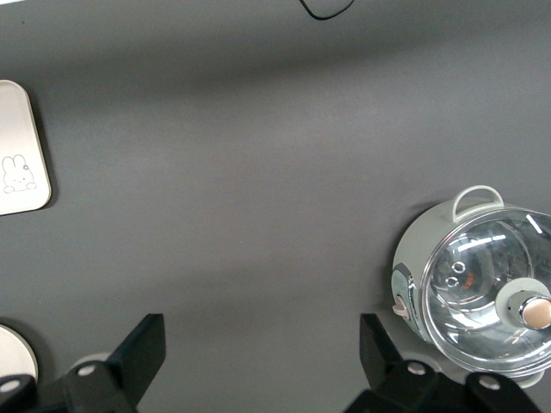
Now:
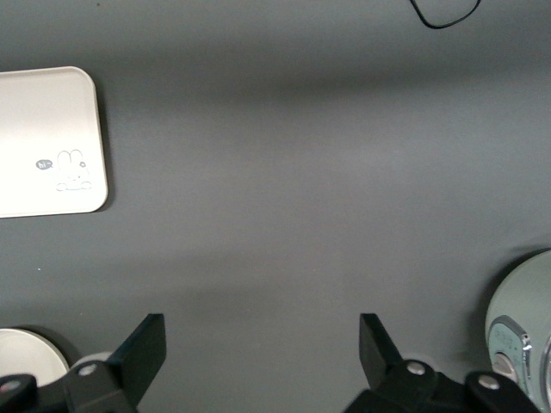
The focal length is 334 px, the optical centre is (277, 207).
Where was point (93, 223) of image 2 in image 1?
[41, 219]
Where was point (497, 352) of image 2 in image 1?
[396, 295]
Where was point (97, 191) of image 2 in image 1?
[42, 190]
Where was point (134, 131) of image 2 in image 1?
[69, 133]
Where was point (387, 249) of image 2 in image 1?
[303, 217]
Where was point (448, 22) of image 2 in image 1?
[332, 13]
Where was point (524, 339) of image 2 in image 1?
[410, 279]
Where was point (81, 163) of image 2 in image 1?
[24, 167]
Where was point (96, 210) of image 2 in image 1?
[43, 207]
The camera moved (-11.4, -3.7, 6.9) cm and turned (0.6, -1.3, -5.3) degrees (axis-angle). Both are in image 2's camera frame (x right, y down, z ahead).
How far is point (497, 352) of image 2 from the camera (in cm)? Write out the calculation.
Same point in image 1: (396, 295)
Lens distortion: small
With the camera's turn undone = (396, 295) rotated by (-0.6, 1.3, 5.3) degrees = (396, 311)
Shift in x = 396 - 497 = -101 px
Pixels from centre = 396 - 277 = 119 px
Depth = (focal length * move right - pixels from centre * move ahead) / shift = (334 * (-11.4) - 119 * 6.9) / (-101) = (-3807.6 - 821.1) / (-101) = -4628.7 / (-101) = 45.8 cm
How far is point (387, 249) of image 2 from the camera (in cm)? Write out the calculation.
Same point in image 1: (303, 217)
Lens distortion: small
With the camera's turn undone = (303, 217) rotated by (-0.6, 1.3, 5.3) degrees = (309, 223)
Shift in x = 309 - 387 = -78 px
Pixels from centre = 309 - 277 = 32 px
Depth = (focal length * move right - pixels from centre * move ahead) / shift = (334 * (-11.4) - 32 * 6.9) / (-78) = (-3807.6 - 220.8) / (-78) = -4028.4 / (-78) = 51.6 cm
